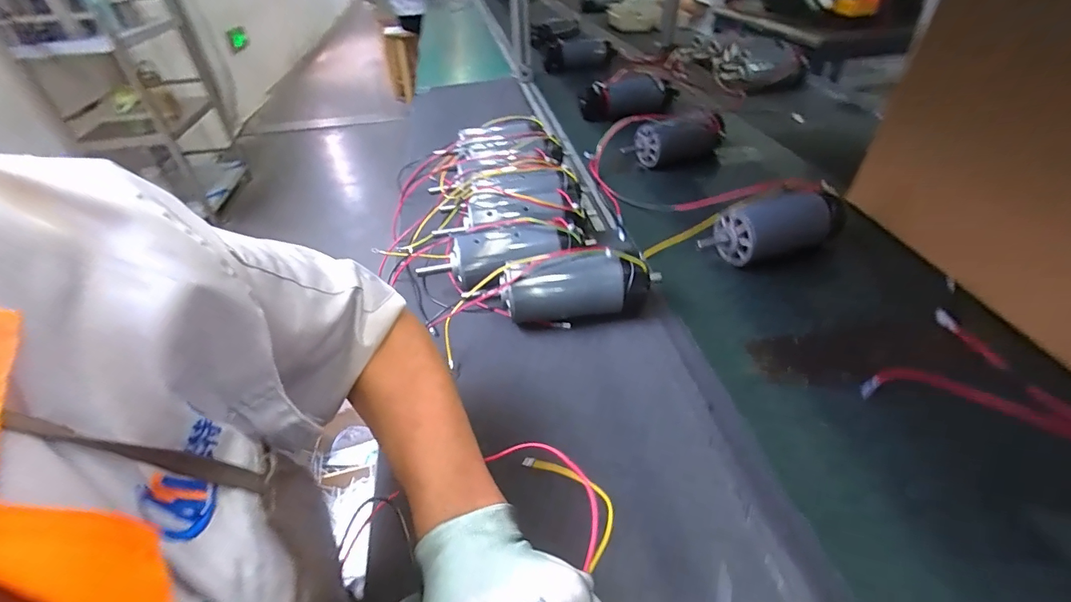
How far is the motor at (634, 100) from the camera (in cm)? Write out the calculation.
Edges: (579, 107), (676, 90)
True size ~ 23.2 cm
Apparent size = sqrt((676 - 579)**2 + (107 - 90)**2) = 98 px
Focal length ~ 460 px
Depth = focal length * true size / apparent size = 460 * 23.2 / 98 = 108.9 cm
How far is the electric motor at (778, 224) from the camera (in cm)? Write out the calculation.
Edges: (697, 246), (839, 205)
True size ~ 20.6 cm
Apparent size = sqrt((839 - 697)**2 + (246 - 205)**2) = 148 px
Depth = focal length * true size / apparent size = 460 * 20.6 / 148 = 64.0 cm
